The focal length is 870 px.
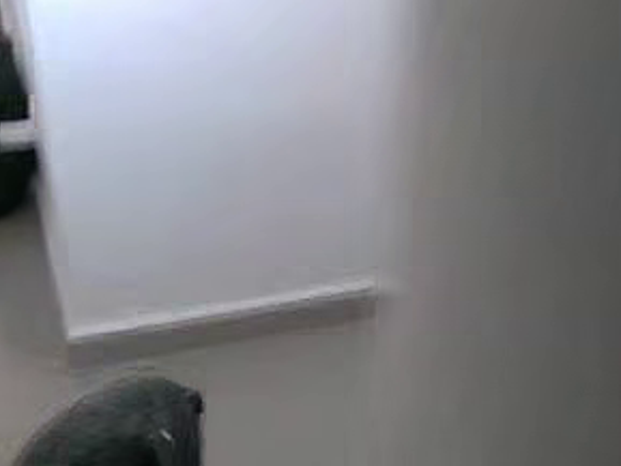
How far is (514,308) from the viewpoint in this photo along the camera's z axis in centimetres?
4.7

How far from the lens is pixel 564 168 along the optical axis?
43 mm

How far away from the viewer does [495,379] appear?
4.9cm

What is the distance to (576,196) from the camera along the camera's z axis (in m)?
0.042

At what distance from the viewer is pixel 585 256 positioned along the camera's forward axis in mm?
42

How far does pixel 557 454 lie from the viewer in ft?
0.152

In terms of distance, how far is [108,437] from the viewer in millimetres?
83

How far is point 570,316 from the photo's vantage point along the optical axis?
0.044 metres

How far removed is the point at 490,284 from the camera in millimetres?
48
